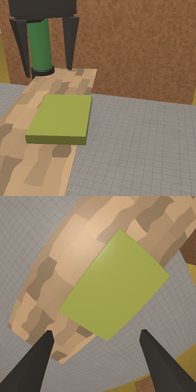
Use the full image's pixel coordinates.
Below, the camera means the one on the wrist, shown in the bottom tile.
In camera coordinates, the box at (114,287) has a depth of 22.3 cm.
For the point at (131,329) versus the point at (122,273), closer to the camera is the point at (122,273).
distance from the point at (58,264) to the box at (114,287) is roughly 12.1 cm
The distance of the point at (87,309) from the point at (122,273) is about 9.8 cm.
